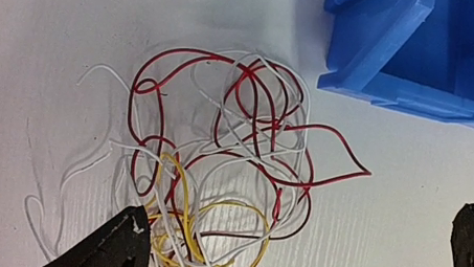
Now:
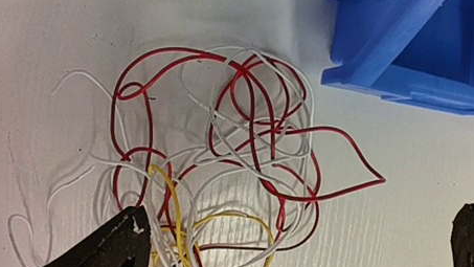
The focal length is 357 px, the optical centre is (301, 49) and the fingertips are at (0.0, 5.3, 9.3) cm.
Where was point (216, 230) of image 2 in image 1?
[216, 218]
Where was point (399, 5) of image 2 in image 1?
[387, 20]
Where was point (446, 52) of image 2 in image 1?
[433, 64]
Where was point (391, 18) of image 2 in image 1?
[381, 31]
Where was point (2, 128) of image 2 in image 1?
[22, 114]
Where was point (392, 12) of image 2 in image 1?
[382, 26]
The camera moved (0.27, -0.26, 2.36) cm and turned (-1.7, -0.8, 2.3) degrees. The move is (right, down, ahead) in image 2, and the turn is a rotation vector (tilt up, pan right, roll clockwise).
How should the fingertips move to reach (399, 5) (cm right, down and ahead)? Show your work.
Match in image 1: (387, 20)
Lens distortion: small
Corrected for the turn = (387, 20) rotated by (1.7, 0.8, -2.3) degrees = (391, 6)
Disparity in x = 391 - 399 = -8 px, too small to triangulate
Estimated depth: about 14.3 cm
Right of the camera = (x - centre x) * depth / focal length = (399 - 301) * 14.3 / 357 = 3.9 cm
Down from the camera = (y - centre y) * depth / focal length = (5 - 49) * 14.3 / 357 = -1.8 cm
From the fingertips = (right, down, depth) - fingertips = (3.9, -1.8, 14.3) - (0.0, 5.3, 9.3) = (3.9, -7.1, 5.0) cm
Is that point where the fingertips would close? no
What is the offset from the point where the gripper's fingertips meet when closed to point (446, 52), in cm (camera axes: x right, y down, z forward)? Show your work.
Match in image 1: (433, 64)
Lens distortion: small
Corrected for the turn = (433, 64) rotated by (1.7, 0.8, -2.3) degrees = (439, 48)
Disparity in x = 439 - 446 = -7 px, too small to triangulate
Estimated depth: about 26.4 cm
Right of the camera: about 11.3 cm
Down from the camera: about 0.3 cm
From the fingertips = (right, down, depth) - fingertips = (11.3, 0.3, 26.4) - (0.0, 5.3, 9.3) = (11.3, -5.0, 17.1) cm
Is that point where the fingertips would close? no
